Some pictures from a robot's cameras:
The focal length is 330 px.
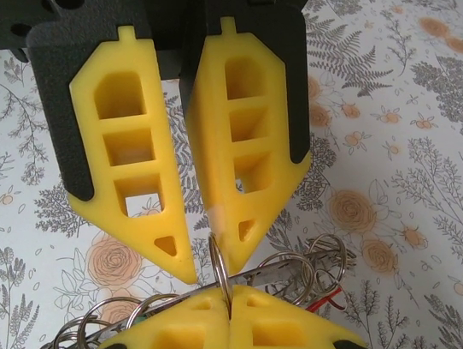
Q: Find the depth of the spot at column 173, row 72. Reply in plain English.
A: Depth: 12.9 cm.
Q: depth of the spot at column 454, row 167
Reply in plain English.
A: Maybe 32.4 cm.
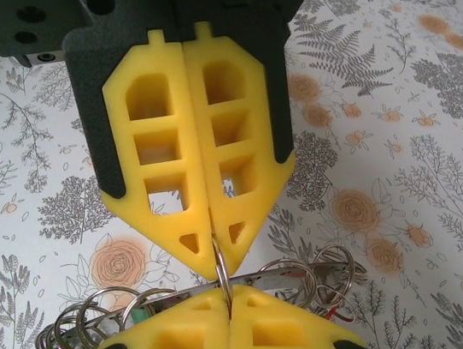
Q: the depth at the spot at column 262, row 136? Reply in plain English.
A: The depth is 8.8 cm.
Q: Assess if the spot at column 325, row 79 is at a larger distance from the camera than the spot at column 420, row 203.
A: yes
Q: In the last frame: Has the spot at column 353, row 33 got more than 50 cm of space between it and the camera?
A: no
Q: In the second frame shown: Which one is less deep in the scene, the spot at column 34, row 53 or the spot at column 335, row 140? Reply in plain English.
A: The spot at column 34, row 53 is nearer.
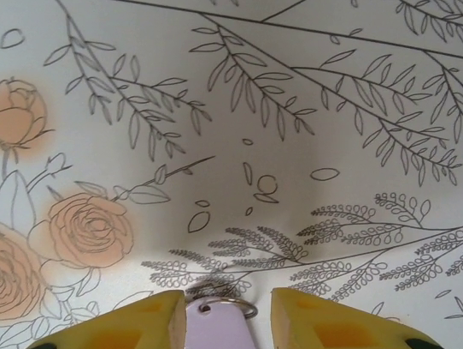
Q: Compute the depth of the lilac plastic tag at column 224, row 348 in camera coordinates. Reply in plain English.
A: 11.4 cm from the camera.
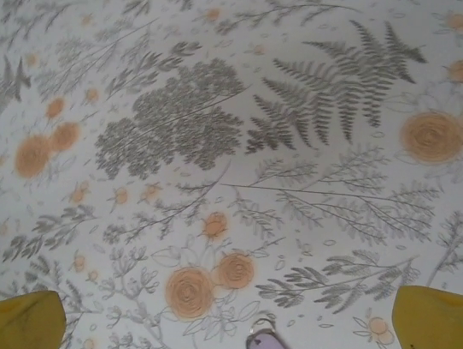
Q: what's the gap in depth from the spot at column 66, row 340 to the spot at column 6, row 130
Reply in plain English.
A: 8.4 cm farther.
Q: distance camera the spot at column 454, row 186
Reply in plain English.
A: Close to 23.4 cm.
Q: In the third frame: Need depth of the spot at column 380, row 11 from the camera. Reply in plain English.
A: The spot at column 380, row 11 sits about 8.3 cm away.
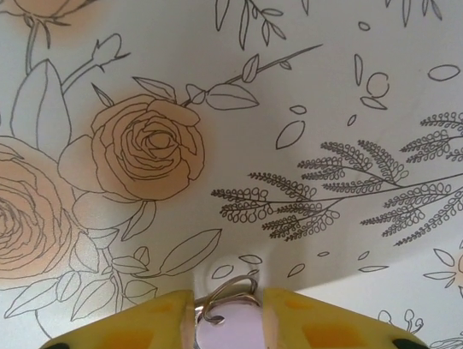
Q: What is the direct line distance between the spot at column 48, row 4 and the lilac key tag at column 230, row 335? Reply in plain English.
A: I'd say 9.8 cm.
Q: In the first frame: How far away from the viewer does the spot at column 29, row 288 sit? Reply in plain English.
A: The spot at column 29, row 288 sits about 22.4 cm away.
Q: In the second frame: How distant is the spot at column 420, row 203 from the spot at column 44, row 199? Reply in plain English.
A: Close to 31.8 cm.
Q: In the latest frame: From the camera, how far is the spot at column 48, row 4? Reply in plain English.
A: 6.5 cm from the camera.
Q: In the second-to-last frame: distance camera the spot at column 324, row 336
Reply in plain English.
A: Around 22.9 cm.
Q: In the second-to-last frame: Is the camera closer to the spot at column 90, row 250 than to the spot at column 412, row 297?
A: no
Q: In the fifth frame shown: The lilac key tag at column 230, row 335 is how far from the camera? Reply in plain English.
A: About 10.3 cm.
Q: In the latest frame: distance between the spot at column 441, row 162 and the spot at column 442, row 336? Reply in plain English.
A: It's about 6.7 cm.
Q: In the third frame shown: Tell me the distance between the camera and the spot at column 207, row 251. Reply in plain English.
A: 10.5 cm from the camera.
